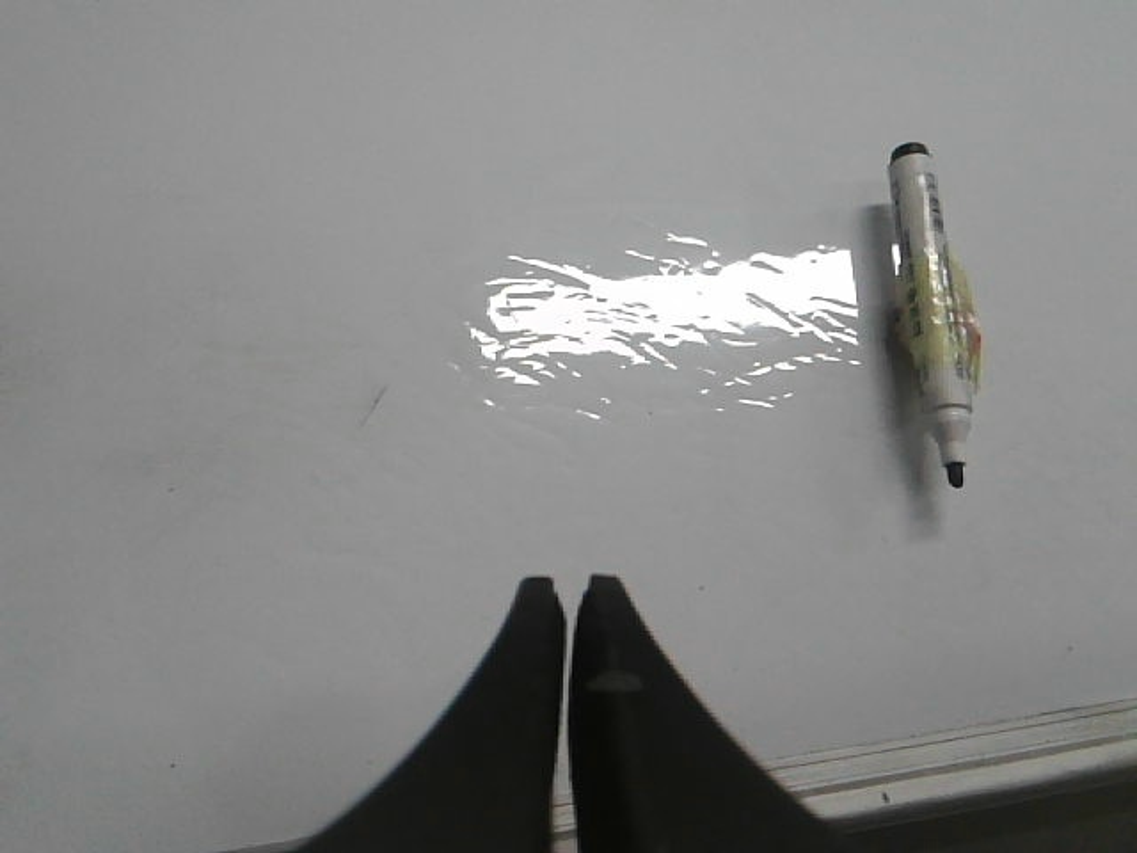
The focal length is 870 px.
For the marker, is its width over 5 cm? no
